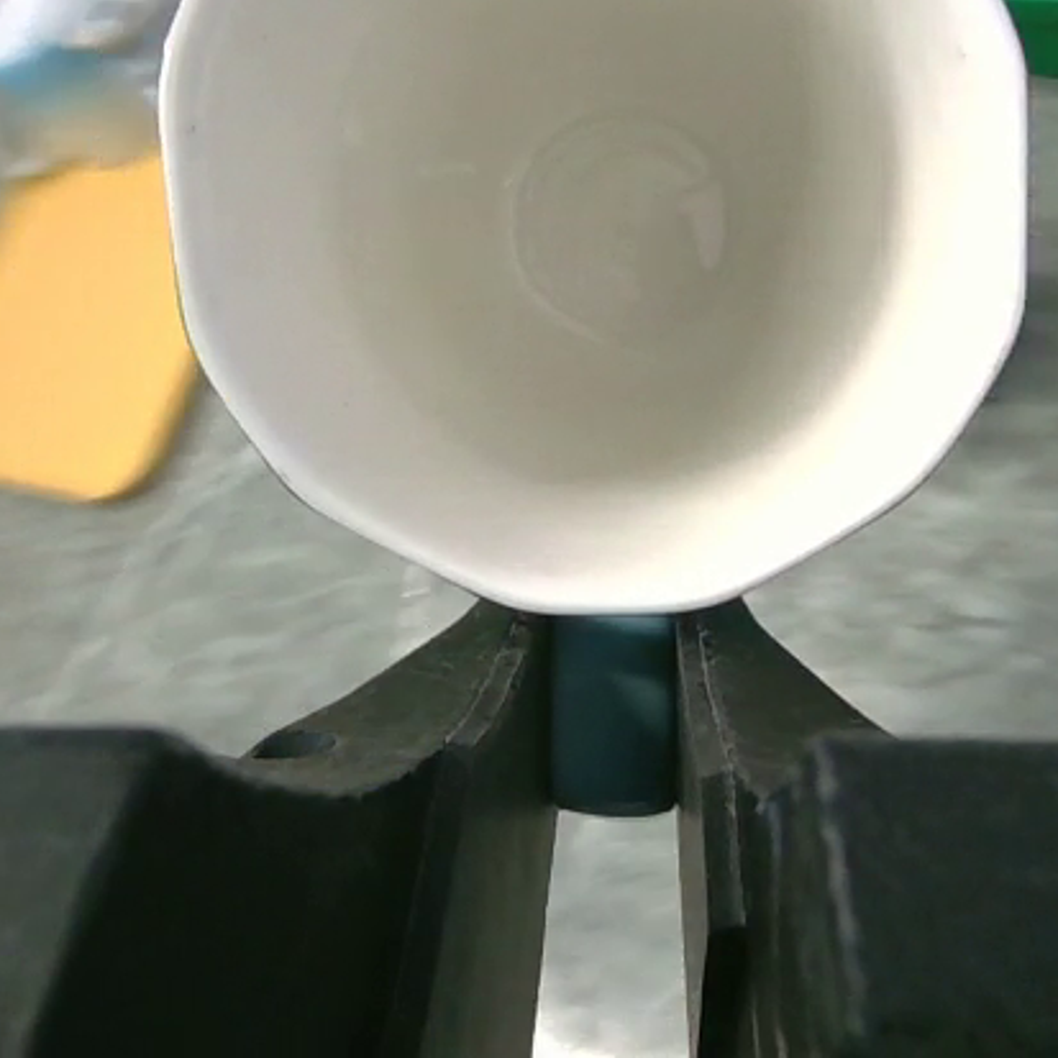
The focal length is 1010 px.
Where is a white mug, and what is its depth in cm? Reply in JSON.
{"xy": [593, 149], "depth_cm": 12.8}
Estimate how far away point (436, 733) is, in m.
0.078
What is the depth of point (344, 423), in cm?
10.4
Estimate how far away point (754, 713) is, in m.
0.083
